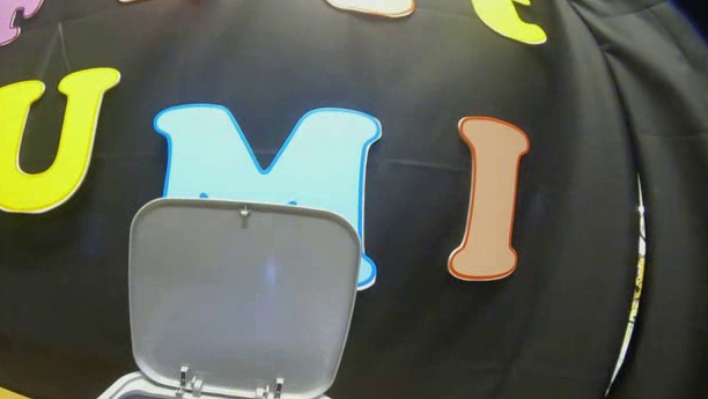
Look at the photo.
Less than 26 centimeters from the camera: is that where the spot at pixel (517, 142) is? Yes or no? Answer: no
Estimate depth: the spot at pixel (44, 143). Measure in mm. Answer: Roughly 447 millimeters from the viewpoint.
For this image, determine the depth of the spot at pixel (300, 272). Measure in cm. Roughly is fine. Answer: It's roughly 27 centimeters from the lens.
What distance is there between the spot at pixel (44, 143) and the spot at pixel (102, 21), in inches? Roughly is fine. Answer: ~12 inches
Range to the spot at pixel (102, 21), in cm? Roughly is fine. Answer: It's 51 centimeters away.
